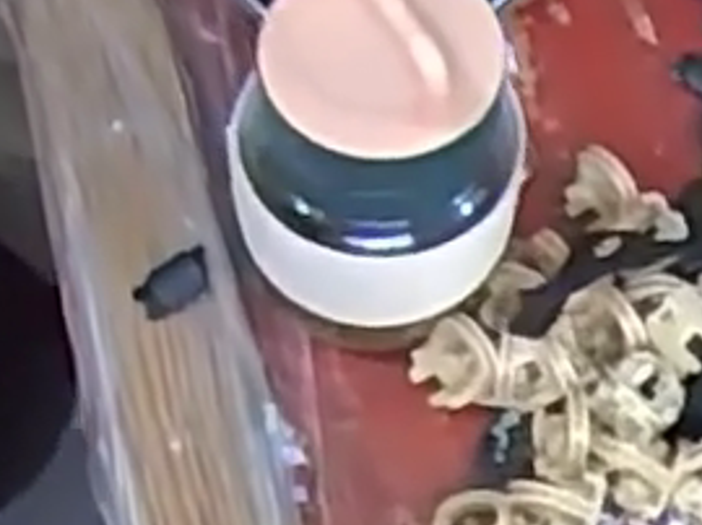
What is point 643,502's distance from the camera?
17.58 inches

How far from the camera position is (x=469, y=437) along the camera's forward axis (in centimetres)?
46.2

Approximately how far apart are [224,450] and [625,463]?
11.0 centimetres

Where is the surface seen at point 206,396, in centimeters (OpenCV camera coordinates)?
(-4.0, 3.7, 45.3)

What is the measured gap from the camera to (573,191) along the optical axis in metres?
0.491

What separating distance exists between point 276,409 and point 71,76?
0.125m

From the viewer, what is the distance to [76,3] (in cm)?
50.7

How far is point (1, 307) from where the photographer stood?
1.065 m

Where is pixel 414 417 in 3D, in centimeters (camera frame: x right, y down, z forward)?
(1.8, 4.4, 46.4)

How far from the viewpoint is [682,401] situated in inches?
17.74

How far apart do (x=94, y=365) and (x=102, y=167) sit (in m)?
0.064

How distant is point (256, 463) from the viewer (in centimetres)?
44.9

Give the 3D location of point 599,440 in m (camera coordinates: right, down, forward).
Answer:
(0.068, 0.049, 0.444)

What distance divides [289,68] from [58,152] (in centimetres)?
11.4

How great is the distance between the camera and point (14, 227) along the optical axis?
1.030 m

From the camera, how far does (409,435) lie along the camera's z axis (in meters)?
0.463
